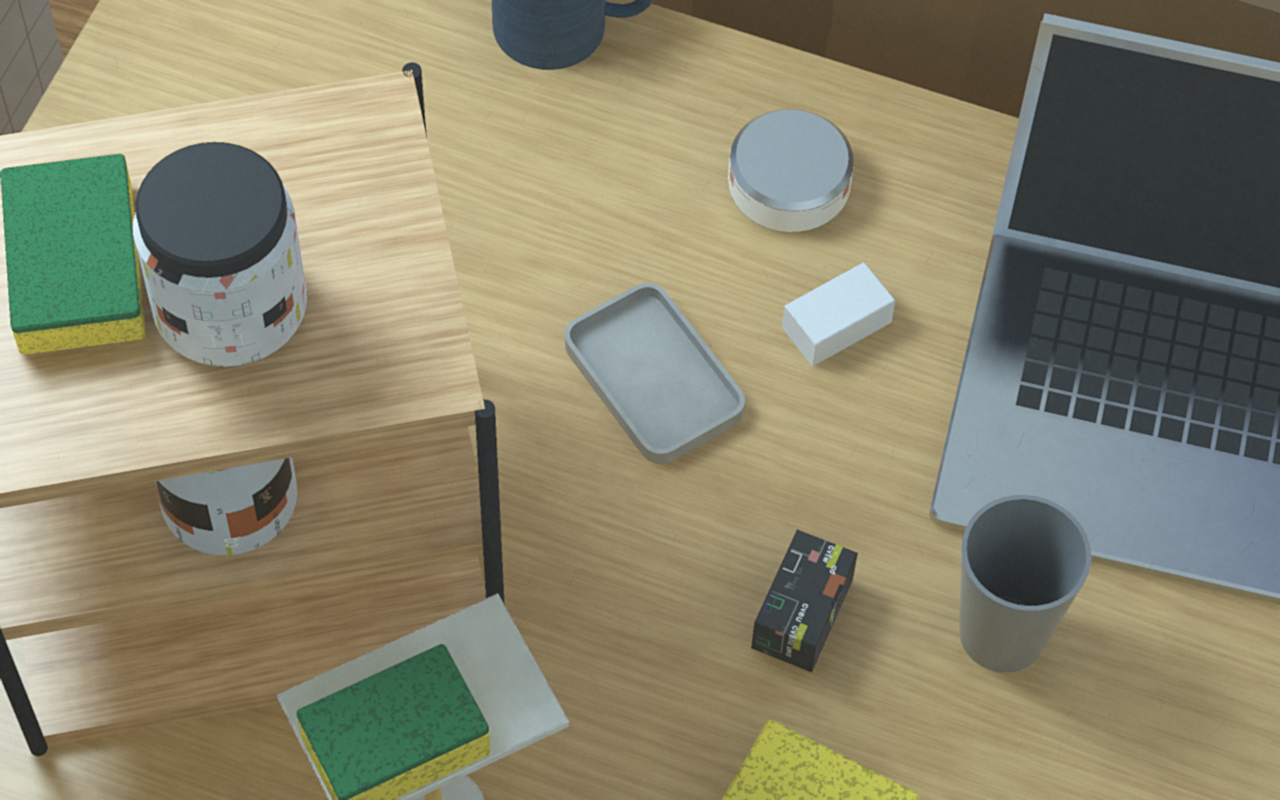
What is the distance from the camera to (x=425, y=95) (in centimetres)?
204.2

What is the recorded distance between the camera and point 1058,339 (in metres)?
1.94

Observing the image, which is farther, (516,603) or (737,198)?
(737,198)

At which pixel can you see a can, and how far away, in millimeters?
[790,170], 1974 millimeters

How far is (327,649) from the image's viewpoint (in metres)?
1.81

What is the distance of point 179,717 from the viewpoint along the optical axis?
179.4cm

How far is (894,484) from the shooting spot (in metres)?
1.89

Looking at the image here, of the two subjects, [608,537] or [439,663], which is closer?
[439,663]

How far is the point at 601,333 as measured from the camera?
1.94 metres

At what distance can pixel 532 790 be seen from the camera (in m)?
1.78

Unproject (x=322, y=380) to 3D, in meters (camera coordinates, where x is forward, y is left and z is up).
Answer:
(1.551, 0.170, 0.010)

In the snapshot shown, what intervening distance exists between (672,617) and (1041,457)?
0.27 metres

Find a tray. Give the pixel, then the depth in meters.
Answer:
[654, 373], 1.928 meters

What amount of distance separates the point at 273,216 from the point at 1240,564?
2.338 ft

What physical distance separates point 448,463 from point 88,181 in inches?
10.81

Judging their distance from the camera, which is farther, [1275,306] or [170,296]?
[1275,306]

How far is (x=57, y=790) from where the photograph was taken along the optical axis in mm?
1775

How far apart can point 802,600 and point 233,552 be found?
36.7 cm

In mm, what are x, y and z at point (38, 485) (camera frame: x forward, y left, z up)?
(1516, 315, -45)
